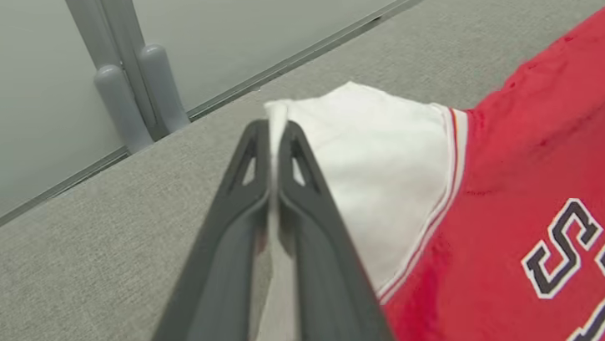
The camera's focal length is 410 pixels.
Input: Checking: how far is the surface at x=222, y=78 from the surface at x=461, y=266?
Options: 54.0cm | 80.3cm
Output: 54.0cm
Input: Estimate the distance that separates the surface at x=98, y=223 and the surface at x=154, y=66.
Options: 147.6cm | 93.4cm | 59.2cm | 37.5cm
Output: 37.5cm
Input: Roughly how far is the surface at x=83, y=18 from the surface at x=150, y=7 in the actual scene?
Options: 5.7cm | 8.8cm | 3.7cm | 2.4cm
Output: 8.8cm
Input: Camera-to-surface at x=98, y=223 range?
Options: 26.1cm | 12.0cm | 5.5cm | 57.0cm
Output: 26.1cm
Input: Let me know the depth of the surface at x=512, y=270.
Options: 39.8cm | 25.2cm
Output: 25.2cm
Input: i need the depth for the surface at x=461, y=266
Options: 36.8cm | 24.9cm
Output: 24.9cm
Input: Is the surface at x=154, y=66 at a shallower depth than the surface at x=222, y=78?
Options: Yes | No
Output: Yes
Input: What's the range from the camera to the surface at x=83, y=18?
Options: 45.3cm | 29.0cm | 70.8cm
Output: 45.3cm
